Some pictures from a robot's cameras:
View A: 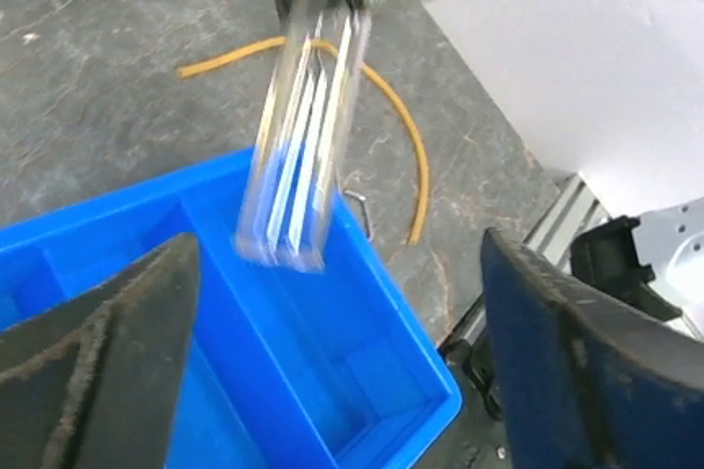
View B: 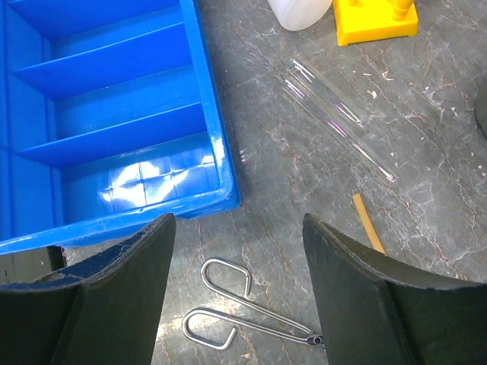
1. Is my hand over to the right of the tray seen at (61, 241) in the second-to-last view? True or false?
True
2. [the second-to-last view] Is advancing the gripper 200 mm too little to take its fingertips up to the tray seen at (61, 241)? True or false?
False
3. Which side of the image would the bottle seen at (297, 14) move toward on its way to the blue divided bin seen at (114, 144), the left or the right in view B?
left
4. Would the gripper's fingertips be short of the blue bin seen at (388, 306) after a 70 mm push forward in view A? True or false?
True
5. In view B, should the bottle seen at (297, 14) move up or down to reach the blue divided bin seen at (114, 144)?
down
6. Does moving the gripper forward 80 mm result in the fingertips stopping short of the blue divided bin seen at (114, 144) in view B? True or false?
True
